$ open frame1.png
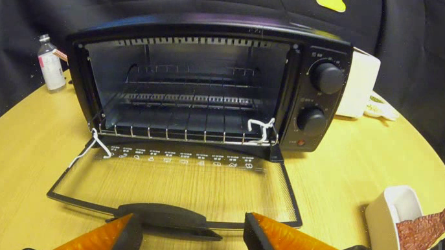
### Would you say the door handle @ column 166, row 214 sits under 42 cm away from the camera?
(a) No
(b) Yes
b

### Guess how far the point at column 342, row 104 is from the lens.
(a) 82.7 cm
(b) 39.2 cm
b

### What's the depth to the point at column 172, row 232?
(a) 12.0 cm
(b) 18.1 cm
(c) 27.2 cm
b

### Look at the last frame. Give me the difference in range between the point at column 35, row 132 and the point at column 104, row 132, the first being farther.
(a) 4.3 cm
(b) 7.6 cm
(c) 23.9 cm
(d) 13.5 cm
a

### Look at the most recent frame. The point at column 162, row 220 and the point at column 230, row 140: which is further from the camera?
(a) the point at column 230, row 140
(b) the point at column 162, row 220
a

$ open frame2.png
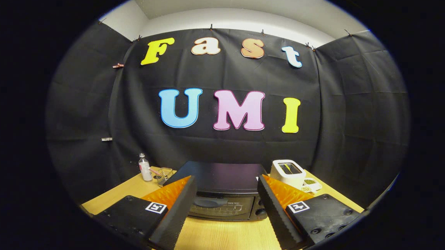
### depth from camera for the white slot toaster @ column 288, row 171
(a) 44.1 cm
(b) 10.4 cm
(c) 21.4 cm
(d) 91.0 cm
a

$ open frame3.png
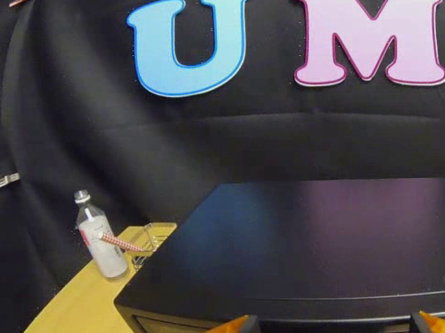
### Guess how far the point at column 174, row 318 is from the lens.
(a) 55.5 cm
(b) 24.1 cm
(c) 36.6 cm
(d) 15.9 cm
d

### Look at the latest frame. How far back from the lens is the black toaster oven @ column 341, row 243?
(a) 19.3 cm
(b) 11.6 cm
a

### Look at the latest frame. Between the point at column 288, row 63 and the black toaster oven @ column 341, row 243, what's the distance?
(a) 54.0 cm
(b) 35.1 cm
a

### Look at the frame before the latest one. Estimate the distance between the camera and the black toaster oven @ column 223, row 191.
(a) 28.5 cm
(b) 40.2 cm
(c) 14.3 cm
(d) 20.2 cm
a

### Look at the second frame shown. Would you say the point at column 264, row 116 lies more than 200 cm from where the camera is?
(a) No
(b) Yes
a

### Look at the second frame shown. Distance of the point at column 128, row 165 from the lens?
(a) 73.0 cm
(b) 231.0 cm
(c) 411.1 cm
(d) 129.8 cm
a

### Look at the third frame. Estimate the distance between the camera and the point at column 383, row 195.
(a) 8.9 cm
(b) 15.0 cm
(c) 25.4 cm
c

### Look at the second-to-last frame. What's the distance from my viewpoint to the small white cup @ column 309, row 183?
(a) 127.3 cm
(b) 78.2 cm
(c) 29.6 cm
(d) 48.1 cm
d

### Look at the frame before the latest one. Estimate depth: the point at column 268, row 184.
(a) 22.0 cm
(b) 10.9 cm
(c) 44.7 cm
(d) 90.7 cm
b

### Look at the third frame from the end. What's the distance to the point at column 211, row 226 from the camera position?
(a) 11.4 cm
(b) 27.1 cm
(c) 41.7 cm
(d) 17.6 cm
d

